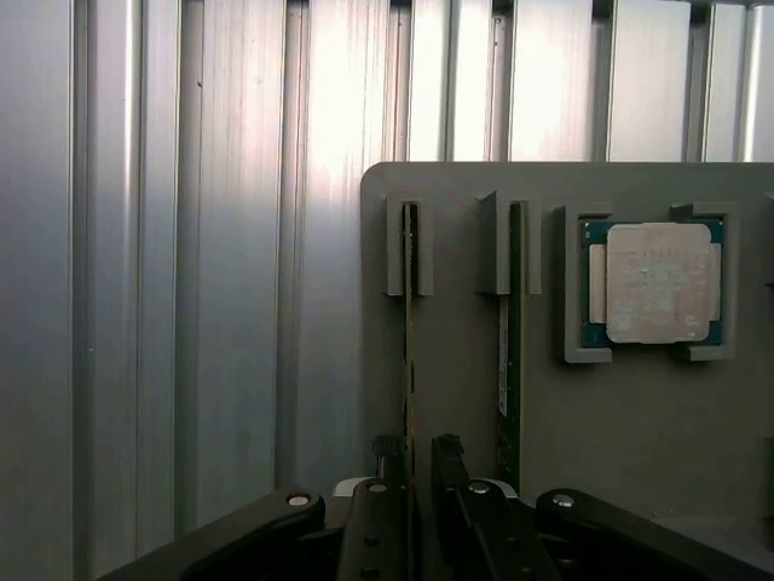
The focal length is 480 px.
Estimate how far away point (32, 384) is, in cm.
18.3
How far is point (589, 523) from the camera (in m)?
0.09
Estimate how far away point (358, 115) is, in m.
0.18
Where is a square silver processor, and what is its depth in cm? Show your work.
Position in the image: (662, 289)
Edge pixels: (661, 223), (661, 343)
Apparent span = 343 − 223 = 120 px
Actual span ≈ 4.3 cm
Depth = focal length × actual span / apparent span = 480 × 4.3 / 120 = 17.2 cm
